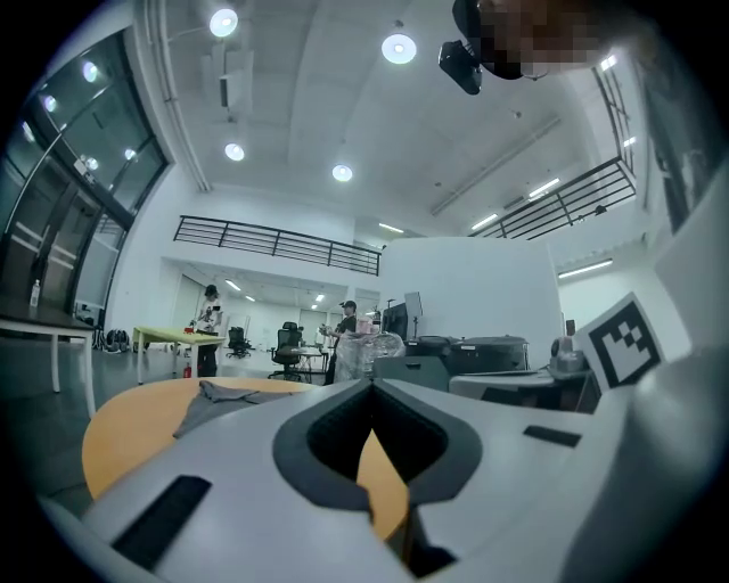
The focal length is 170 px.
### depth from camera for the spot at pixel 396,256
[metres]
About 4.29 meters.

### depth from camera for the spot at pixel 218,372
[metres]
About 2.30 meters.

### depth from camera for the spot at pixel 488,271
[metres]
About 1.98 meters.

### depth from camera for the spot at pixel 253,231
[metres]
About 4.05 meters.

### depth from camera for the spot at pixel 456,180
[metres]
About 4.82 meters.

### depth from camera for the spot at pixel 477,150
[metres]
About 3.62 meters.

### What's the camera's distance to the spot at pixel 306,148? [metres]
About 3.96 meters.

